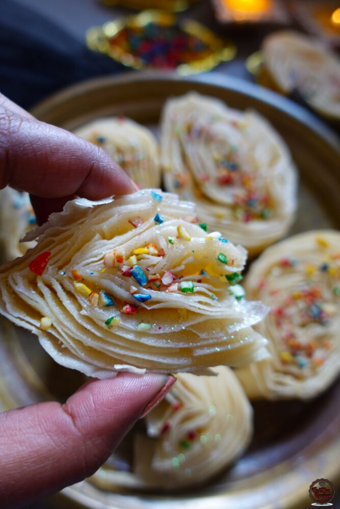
How long is the layered flaky pastry at <230, 169> (cm)? Answer in JSON.
=> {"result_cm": 7.0}
